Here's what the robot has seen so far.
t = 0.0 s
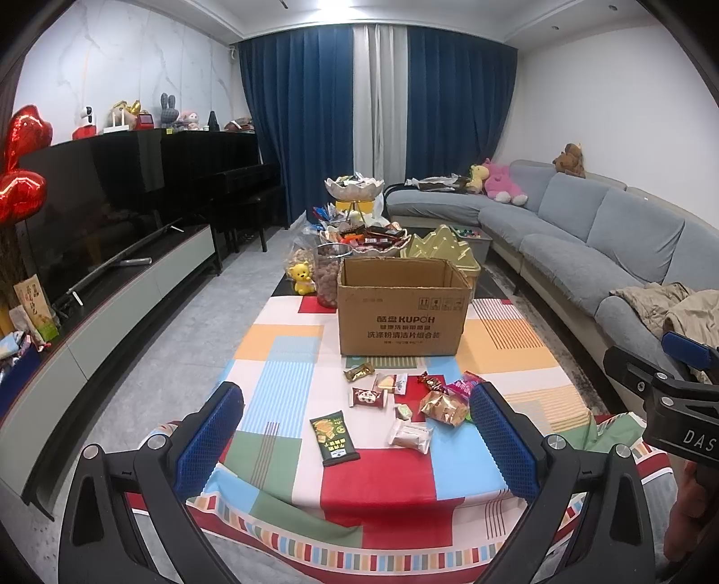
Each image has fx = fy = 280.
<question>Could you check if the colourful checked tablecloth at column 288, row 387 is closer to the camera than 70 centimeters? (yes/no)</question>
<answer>Yes</answer>
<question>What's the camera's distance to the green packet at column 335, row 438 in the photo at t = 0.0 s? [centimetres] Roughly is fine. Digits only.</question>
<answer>37</answer>
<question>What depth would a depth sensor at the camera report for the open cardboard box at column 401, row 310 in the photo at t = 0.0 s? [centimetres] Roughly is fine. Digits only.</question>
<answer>47</answer>
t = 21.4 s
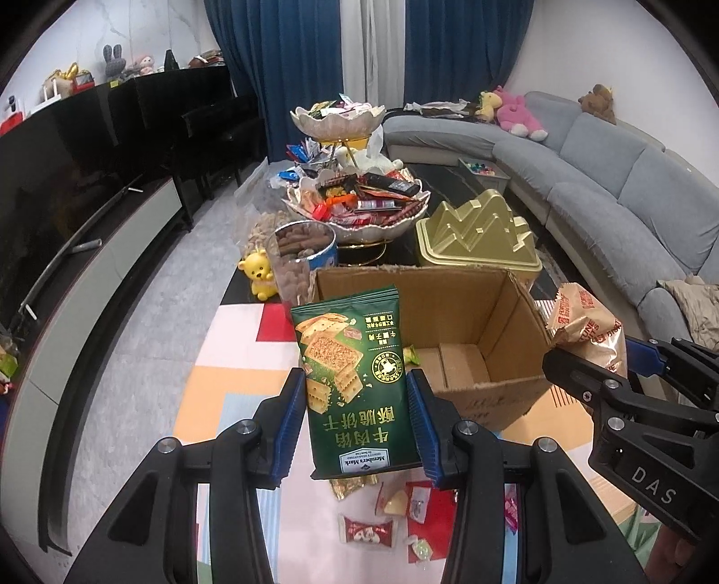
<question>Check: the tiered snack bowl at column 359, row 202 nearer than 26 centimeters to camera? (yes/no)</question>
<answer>No</answer>
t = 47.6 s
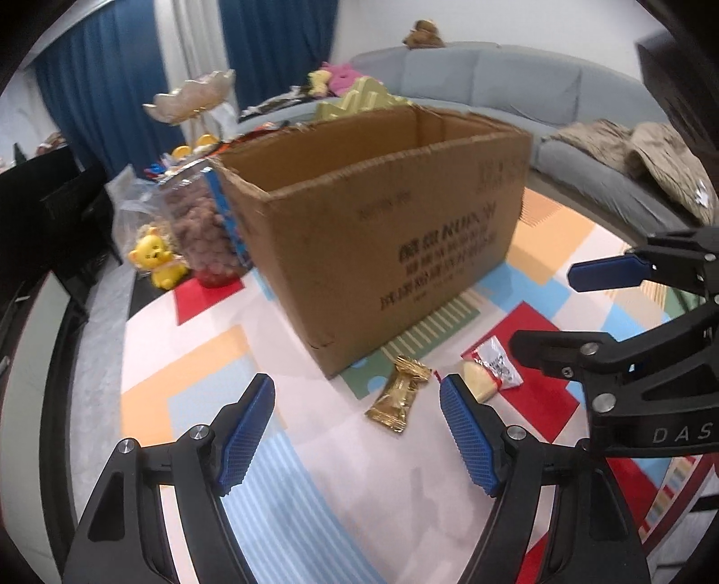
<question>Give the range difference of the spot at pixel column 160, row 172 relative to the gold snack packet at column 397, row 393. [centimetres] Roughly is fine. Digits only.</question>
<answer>41</answer>
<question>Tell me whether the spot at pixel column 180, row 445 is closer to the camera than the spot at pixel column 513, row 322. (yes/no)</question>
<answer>Yes</answer>
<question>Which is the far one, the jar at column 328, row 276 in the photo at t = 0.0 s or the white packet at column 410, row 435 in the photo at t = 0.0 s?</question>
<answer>jar</answer>
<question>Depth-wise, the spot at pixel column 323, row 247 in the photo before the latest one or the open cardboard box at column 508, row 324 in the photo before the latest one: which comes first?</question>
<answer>open cardboard box at column 508, row 324 in the photo before the latest one</answer>
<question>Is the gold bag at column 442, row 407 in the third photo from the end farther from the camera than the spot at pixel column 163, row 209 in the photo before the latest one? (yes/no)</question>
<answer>No</answer>
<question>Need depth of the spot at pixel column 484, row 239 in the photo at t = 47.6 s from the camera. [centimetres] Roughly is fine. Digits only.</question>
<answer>21</answer>
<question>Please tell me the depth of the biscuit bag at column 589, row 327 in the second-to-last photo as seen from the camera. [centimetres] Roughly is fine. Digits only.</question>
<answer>9</answer>
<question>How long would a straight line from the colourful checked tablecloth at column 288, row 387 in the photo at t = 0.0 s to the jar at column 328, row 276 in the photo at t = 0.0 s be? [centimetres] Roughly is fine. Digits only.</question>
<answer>29</answer>
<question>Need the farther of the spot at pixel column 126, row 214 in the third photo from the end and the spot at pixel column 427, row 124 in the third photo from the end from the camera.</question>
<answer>spot at pixel column 427, row 124 in the third photo from the end</answer>
